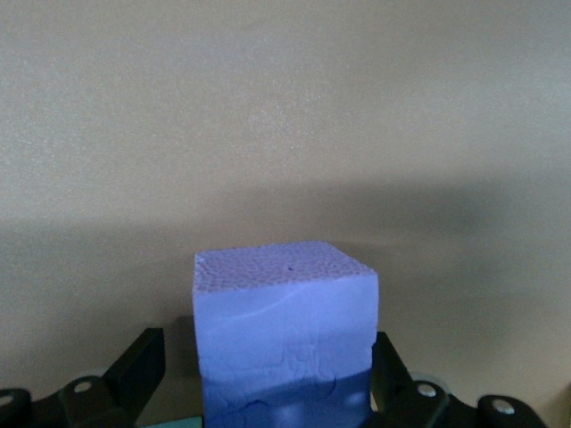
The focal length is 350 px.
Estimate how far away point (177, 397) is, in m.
0.160
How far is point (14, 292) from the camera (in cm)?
13.9
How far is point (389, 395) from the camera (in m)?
0.117
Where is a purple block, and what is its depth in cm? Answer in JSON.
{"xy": [286, 312], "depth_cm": 10.5}
